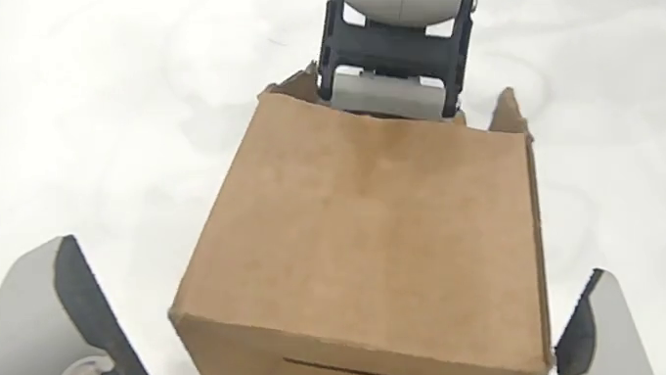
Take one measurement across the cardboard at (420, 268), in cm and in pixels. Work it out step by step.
Physical span ≈ 7.7 cm
Edges: (196, 244), (544, 282)
Span in pixels = √((544 − 196)² + (282 − 244)²) = 350 px
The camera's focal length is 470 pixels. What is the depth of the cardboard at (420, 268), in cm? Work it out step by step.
Distance = focal length × physical span ÷ span in pixels = 470 × 7.7 ÷ 350 = 10.3 cm
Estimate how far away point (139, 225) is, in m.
0.214
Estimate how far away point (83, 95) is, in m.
0.267
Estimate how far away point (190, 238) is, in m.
0.211
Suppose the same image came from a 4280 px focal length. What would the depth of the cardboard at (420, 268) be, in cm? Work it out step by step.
Distance = focal length × physical span ÷ span in pixels = 4280 × 7.7 ÷ 350 = 94.2 cm
